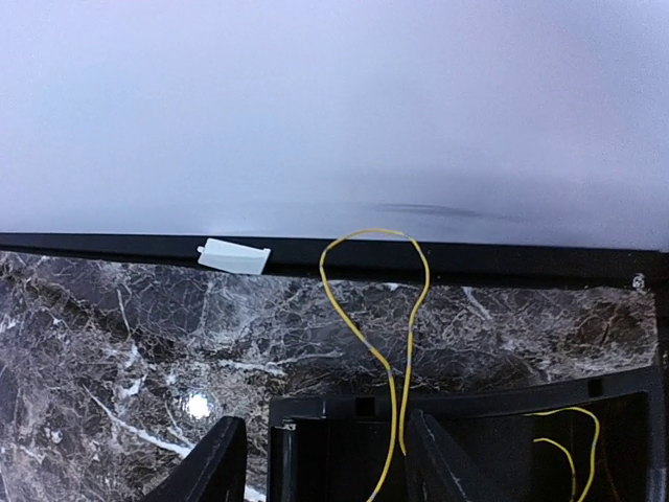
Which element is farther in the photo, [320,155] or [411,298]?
[411,298]

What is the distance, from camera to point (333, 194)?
0.699ft

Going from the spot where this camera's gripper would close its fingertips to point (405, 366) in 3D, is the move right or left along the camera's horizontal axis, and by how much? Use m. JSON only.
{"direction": "right", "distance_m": 0.046}

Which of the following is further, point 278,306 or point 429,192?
point 278,306

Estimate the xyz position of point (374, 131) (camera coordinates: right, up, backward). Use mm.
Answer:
(24, 57, -162)

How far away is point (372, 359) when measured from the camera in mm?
204

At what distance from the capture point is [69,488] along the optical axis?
0.199m

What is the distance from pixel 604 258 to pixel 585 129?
13.3cm

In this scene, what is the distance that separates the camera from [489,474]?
157 millimetres

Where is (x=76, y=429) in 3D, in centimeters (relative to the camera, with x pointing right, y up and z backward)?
(-20.5, -14.6, -22.2)

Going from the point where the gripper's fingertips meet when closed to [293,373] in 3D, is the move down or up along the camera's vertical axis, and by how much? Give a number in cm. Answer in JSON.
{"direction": "down", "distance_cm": 2.3}

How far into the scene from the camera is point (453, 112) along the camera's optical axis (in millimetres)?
142

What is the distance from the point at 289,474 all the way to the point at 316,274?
14.4 centimetres

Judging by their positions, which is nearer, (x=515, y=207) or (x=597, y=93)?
(x=597, y=93)

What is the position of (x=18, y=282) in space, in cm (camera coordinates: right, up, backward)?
(-36.2, -3.7, -31.4)

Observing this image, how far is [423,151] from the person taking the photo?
0.168 m

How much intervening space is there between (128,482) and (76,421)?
0.242 feet

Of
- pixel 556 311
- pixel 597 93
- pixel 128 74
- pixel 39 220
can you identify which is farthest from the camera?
pixel 39 220

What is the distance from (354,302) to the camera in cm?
22.2

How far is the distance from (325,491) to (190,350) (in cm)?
13.0

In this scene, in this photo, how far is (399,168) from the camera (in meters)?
0.183

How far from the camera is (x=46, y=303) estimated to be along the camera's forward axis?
28.8 centimetres

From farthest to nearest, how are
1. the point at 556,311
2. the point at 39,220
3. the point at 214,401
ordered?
the point at 39,220 > the point at 214,401 > the point at 556,311

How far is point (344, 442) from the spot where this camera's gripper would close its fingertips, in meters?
0.108

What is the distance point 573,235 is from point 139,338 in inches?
12.84

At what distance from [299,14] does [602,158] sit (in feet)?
0.521

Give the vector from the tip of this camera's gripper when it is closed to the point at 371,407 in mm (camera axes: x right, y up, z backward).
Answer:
(17, -4, -27)
